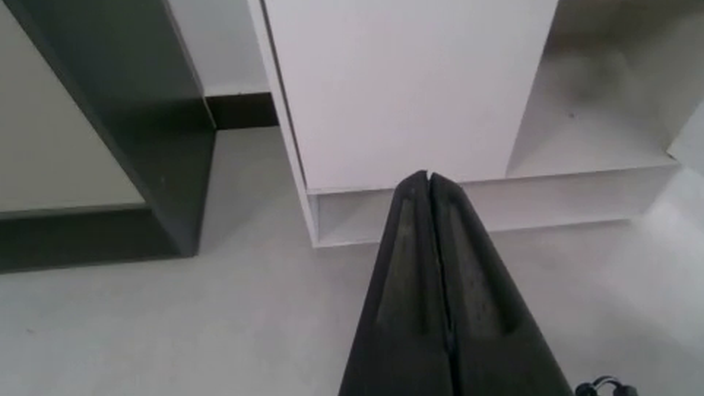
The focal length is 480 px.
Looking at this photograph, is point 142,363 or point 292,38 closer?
point 292,38

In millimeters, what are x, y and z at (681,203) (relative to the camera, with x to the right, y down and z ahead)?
(547, 9, 751)

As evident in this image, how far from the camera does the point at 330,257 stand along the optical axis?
0.75 meters

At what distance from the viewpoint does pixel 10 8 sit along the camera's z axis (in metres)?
0.42

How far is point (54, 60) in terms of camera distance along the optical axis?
467mm

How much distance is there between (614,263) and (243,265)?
0.57 m

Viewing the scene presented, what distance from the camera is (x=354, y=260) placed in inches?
29.40

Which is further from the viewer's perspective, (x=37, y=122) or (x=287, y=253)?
(x=287, y=253)

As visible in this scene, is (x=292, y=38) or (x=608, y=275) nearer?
(x=292, y=38)

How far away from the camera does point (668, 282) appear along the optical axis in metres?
0.69

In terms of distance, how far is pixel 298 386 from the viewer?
2.117 ft

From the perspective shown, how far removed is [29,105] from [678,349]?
848 mm

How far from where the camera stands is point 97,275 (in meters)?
0.76

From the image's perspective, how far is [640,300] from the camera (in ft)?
2.22

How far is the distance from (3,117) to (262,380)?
425mm

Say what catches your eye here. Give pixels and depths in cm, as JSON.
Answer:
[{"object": "floor", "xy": [143, 335], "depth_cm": 70.0}]

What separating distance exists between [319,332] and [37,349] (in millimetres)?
394

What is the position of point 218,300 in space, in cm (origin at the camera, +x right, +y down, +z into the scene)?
(-19.6, 15.2, 72.3)
